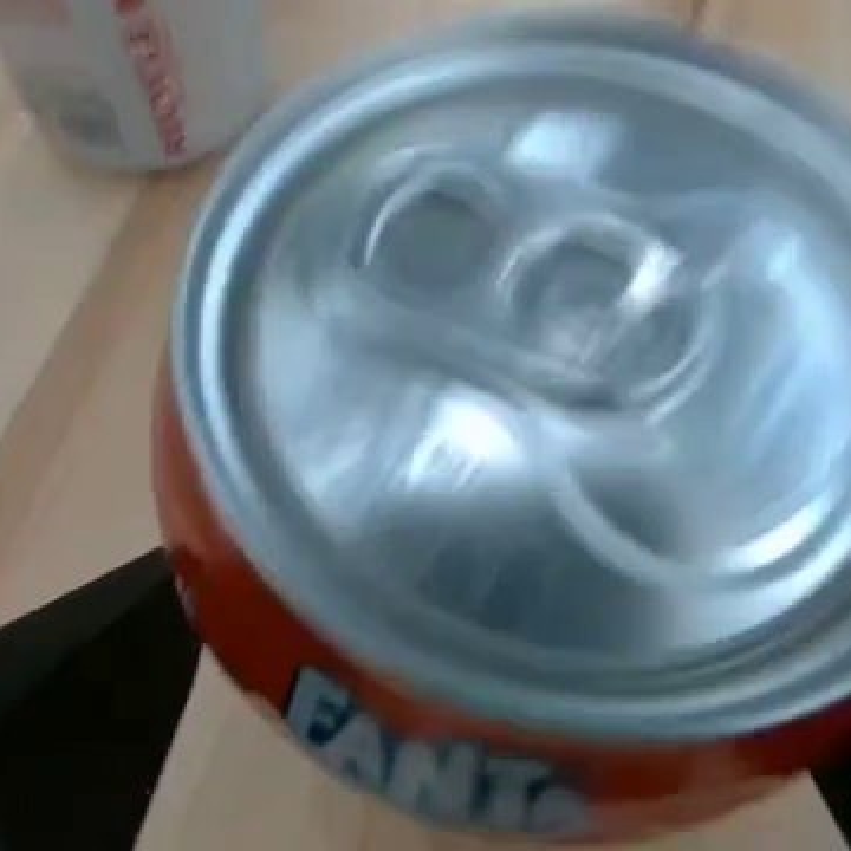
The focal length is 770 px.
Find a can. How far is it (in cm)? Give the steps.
Pixel: (138, 72)
Edge pixels: (17, 85), (265, 85)
Span in the image = 265 - 17 = 248 px
Real span ≈ 6.0 cm
Distance from the camera = focal length · real span / span in the image = 770 · 6.0 / 248 = 18.6 cm
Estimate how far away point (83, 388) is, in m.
0.182
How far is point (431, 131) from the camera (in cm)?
6.7
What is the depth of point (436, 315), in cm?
6.2
